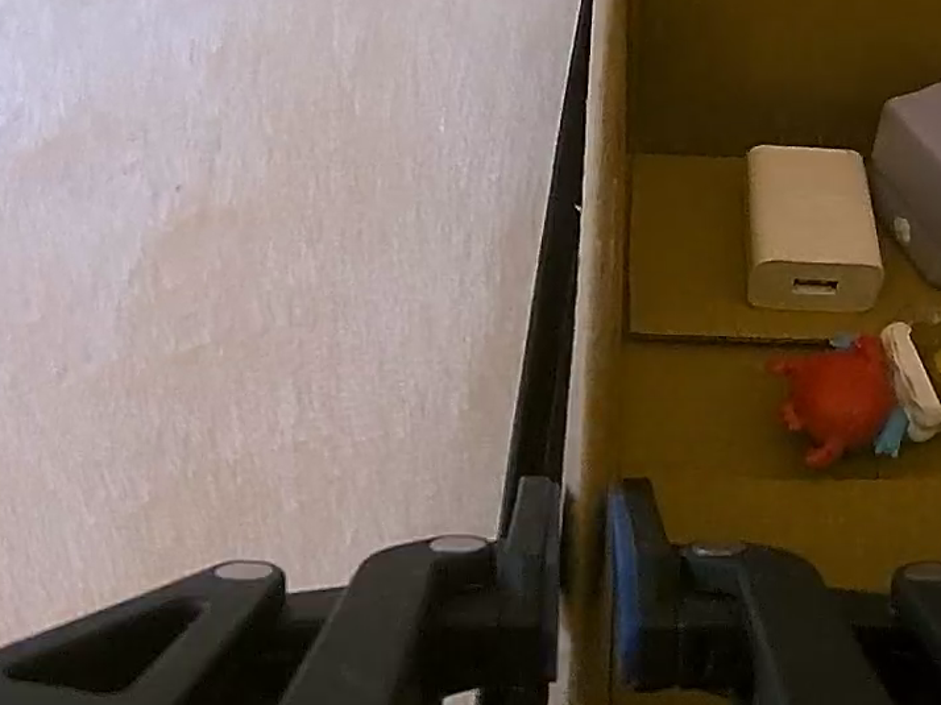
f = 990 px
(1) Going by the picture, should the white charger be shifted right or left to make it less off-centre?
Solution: Left.
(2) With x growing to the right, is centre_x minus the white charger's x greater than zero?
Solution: No.
